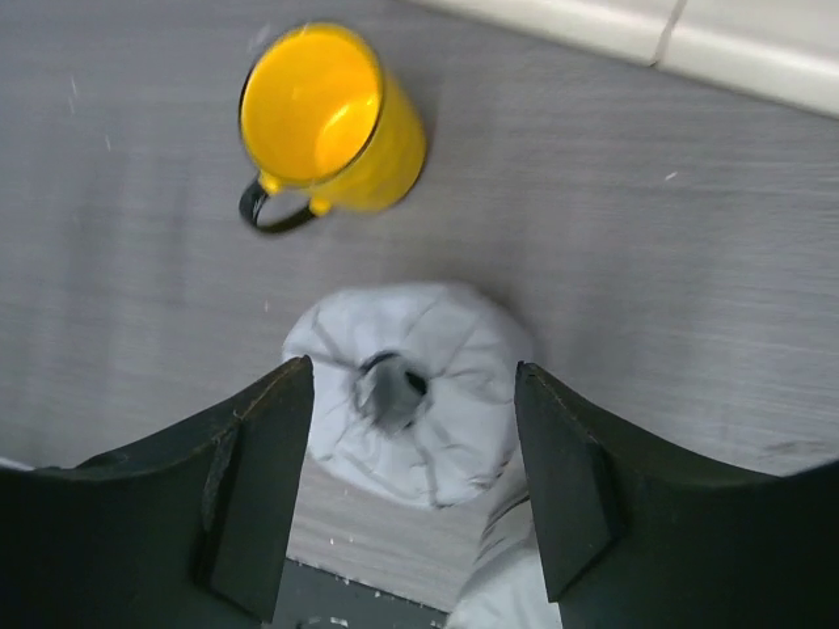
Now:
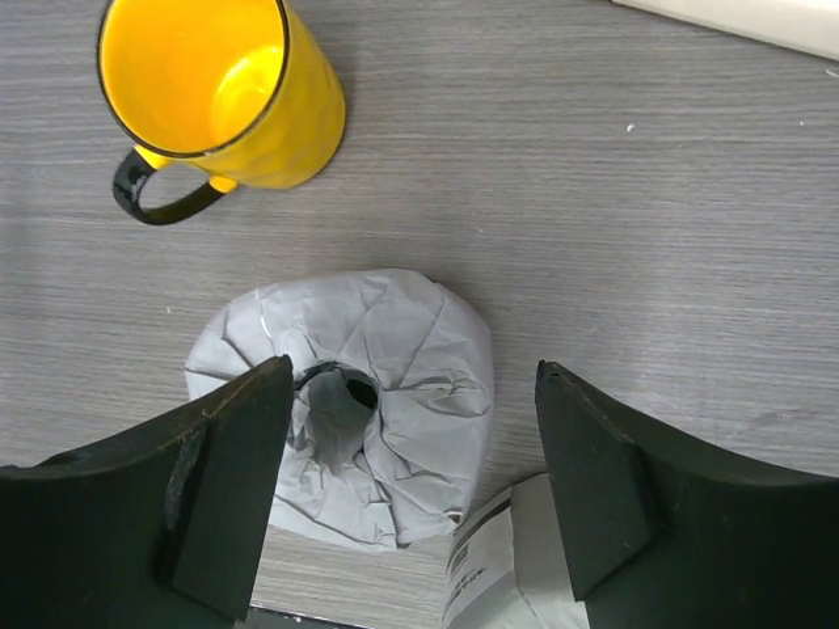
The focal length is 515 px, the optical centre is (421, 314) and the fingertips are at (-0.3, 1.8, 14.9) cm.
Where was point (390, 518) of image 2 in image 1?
[428, 479]
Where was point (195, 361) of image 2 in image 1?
[289, 347]
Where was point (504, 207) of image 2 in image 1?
[552, 239]
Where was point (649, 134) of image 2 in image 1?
[687, 183]
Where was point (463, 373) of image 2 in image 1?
[495, 368]
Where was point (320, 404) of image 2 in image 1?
[383, 383]
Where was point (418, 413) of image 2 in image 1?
[457, 397]
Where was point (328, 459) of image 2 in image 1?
[384, 427]
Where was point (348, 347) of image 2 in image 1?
[406, 341]
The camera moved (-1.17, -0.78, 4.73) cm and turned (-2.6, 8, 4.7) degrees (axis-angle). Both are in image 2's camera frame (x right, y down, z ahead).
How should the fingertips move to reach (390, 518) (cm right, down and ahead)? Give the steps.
Match in image 1: (428, 479)
Lens distortion: small
Corrected for the turn = (428, 479) rotated by (2.6, -8, -4.7) degrees = (369, 456)
Parallax in y = 456 - 518 = -62 px
Pixels from centre = 456 - 314 = 142 px
Depth = (focal length * move down - pixels from centre * move ahead) / parallax = (515 * (-0.78) - 142 * 4.73) / (-62) = (-401.7 - 671.66) / (-62) = -1073.36 / (-62) = 17.3 cm
Right of the camera = (x - centre x) * depth / focal length = (390 - 421) * 17.3 / 515 = -1.0 cm
Down from the camera = (y - centre y) * depth / focal length = (518 - 314) * 17.3 / 515 = 6.9 cm
From the fingertips = (right, down, depth) - fingertips = (-1.0, 6.9, 17.3) - (-0.3, 1.8, 14.9) = (-0.7, 5.1, 2.4) cm
Is that point where the fingertips would close? no
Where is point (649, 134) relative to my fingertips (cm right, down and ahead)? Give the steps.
Match in image 1: (687, 183)
Lens distortion: small
Corrected for the turn = (687, 183) rotated by (2.6, -8, -4.7) degrees = (593, 148)
Parallax in x = 593 - 649 = -56 px
Pixels from centre = 593 - 421 = 172 px
Depth = (focal length * move right - pixels from centre * move ahead) / parallax = (515 * (-1.17) - 172 * 4.73) / (-56) = (-602.55 - 813.56) / (-56) = -1416.11 / (-56) = 25.3 cm
Right of the camera ≈ 11.4 cm
Down from the camera ≈ -9.0 cm
From the fingertips = (right, down, depth) - fingertips = (11.4, -9.0, 25.3) - (-0.3, 1.8, 14.9) = (11.7, -10.8, 10.4) cm
Is that point where the fingertips would close? no
